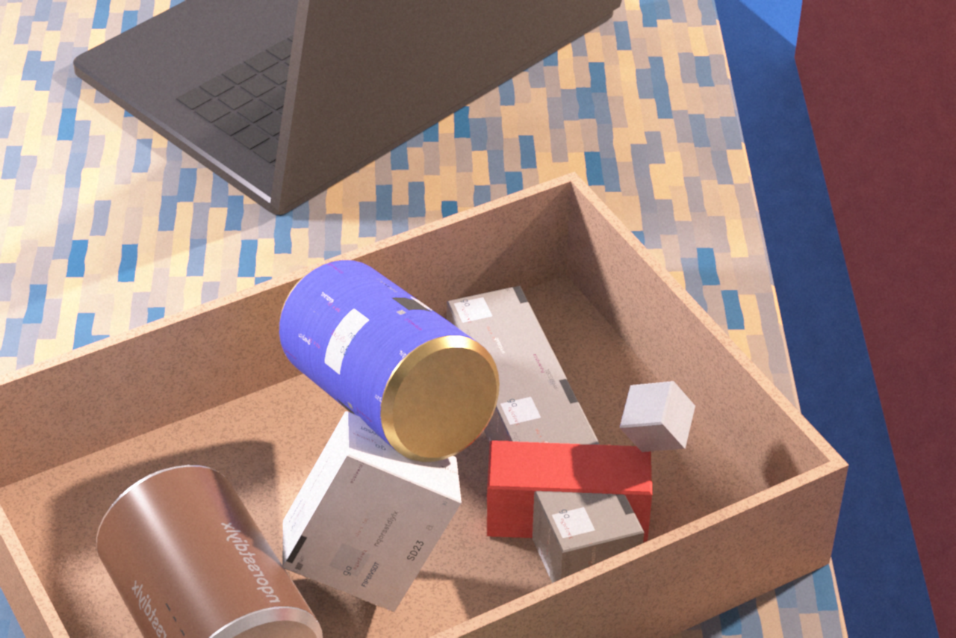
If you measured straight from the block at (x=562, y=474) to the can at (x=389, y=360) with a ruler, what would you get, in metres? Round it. 0.12
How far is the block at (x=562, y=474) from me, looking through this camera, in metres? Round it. 1.05
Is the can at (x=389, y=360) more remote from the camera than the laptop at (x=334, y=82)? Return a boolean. False
